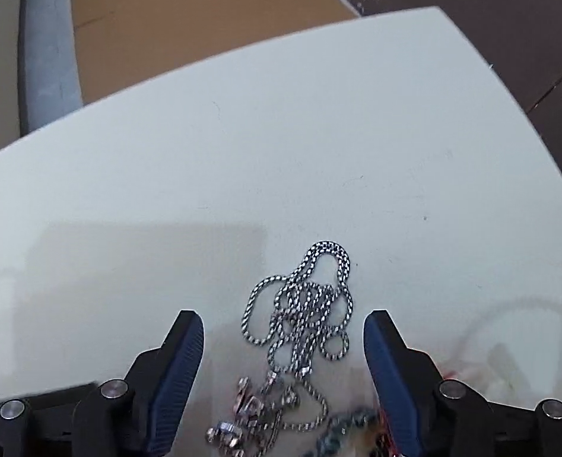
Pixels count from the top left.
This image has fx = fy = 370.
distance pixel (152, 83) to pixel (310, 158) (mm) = 96
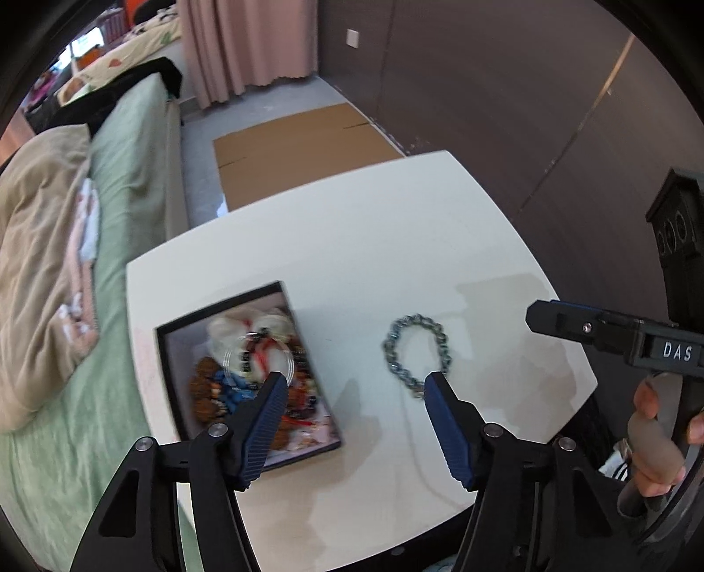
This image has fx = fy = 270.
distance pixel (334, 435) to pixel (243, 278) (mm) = 168
